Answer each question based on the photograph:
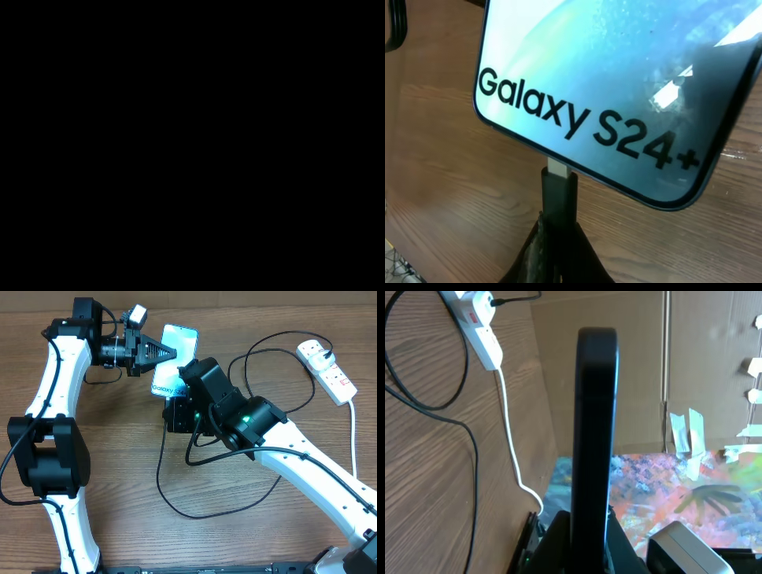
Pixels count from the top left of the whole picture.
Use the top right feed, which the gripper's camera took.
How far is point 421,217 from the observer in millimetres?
588

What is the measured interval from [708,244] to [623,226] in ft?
0.29

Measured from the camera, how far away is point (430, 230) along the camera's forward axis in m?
0.56

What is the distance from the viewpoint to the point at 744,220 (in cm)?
24.1

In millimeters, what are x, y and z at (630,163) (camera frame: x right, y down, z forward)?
(13, 5, 61)

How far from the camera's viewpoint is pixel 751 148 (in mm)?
240

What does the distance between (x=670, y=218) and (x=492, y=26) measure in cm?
26.6

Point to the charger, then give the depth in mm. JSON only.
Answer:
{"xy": [560, 189], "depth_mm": 83}

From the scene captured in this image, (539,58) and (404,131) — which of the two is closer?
(539,58)

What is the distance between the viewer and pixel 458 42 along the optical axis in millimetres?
526

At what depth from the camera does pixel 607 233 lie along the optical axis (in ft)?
1.04

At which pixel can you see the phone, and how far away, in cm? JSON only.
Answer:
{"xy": [631, 78], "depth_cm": 6.0}

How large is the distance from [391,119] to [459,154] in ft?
1.12

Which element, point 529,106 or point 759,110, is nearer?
point 529,106

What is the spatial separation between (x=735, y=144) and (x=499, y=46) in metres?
0.25

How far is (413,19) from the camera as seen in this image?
26.01 inches

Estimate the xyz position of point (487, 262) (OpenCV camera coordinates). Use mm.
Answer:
(-153, 214, 446)

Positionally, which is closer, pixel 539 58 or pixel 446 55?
pixel 539 58

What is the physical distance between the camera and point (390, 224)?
683mm
